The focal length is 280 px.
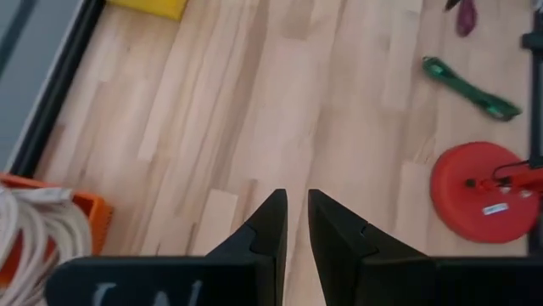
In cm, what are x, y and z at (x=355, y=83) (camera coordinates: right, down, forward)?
(13.3, -11.6, 44.3)

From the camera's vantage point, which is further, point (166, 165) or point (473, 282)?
point (166, 165)

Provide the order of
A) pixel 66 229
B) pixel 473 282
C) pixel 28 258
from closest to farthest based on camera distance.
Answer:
1. pixel 473 282
2. pixel 28 258
3. pixel 66 229

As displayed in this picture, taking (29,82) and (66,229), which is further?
(29,82)

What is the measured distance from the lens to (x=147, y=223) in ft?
1.257

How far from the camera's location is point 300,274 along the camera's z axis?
0.379 metres

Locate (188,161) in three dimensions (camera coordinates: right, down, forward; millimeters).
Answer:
(-125, 8, 405)

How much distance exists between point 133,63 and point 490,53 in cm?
59.8

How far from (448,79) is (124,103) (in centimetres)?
51.5

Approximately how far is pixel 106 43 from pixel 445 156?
1.839ft

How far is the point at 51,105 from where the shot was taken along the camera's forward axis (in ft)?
1.313

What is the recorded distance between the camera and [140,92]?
42.4cm

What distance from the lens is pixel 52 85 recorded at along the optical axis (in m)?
0.407

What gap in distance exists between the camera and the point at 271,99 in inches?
16.99

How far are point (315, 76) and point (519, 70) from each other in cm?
35.3

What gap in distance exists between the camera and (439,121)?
0.437m

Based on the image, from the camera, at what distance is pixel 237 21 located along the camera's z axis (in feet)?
1.501
